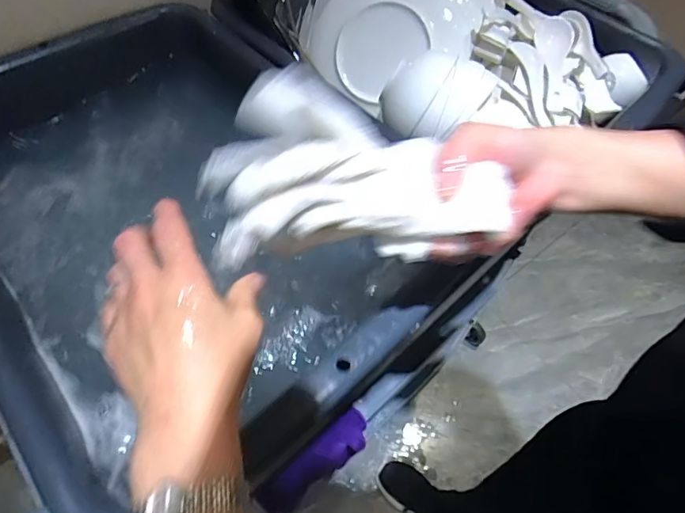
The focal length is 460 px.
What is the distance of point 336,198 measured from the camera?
272mm

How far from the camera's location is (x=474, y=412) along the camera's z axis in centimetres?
131.6

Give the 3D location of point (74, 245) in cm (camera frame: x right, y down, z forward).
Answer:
(-26.2, -1.2, 44.6)

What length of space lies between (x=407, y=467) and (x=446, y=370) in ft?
0.944

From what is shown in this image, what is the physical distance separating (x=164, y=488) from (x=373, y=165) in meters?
0.193

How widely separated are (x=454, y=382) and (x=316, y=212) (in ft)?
3.905

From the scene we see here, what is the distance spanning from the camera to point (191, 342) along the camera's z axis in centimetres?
24.6

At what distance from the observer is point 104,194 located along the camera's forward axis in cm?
48.1

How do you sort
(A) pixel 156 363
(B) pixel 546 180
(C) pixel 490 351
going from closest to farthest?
(A) pixel 156 363
(B) pixel 546 180
(C) pixel 490 351

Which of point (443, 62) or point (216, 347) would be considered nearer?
point (216, 347)

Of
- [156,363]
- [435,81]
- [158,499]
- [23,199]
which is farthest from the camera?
[23,199]

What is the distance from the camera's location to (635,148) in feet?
1.009

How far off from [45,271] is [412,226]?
36.2cm

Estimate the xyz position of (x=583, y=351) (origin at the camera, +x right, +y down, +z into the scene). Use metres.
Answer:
(0.709, 0.277, 1.394)

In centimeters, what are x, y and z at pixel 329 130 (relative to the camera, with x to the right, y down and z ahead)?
(-0.8, -7.7, 27.3)

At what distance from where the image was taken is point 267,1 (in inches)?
21.90

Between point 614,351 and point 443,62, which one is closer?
point 443,62

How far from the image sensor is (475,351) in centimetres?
139.1

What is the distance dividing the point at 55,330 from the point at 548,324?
4.506 feet

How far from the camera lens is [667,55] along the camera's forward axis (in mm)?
536

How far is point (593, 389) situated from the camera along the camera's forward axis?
4.452 ft

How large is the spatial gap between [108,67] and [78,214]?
0.741 ft

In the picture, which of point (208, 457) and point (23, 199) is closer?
point (208, 457)
